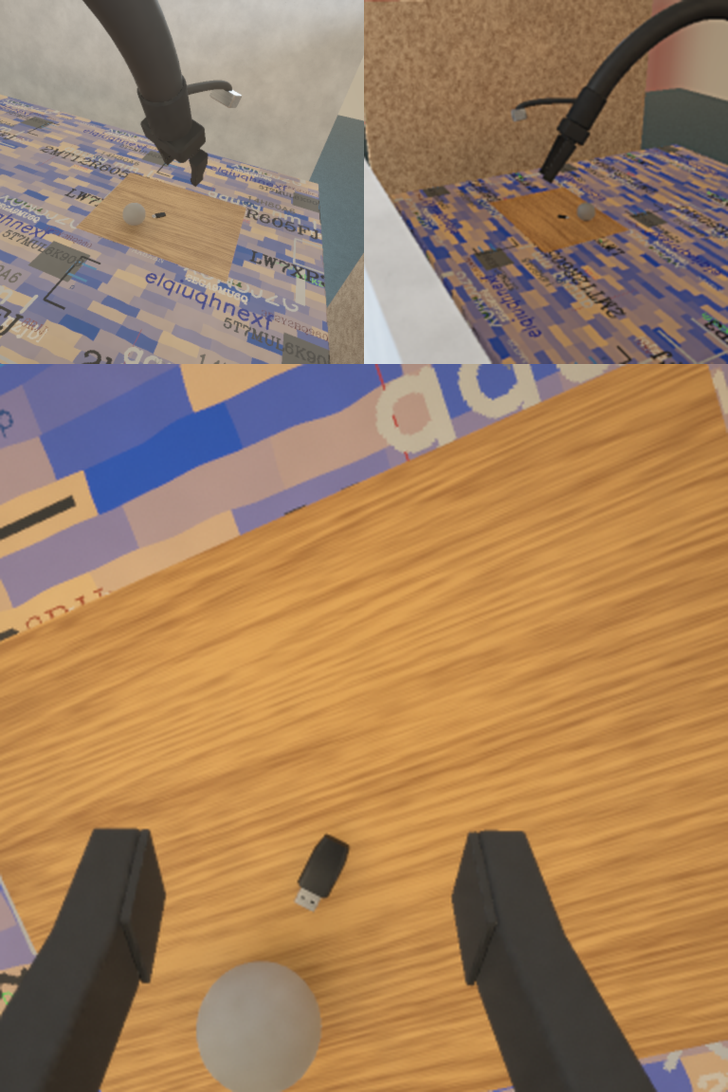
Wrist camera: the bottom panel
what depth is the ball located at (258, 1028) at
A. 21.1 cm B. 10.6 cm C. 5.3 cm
A.
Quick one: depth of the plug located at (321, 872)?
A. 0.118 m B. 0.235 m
B.
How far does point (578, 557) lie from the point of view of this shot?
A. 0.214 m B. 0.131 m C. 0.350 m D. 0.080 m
A.
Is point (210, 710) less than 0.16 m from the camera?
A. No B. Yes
A.
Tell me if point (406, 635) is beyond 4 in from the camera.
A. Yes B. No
A.
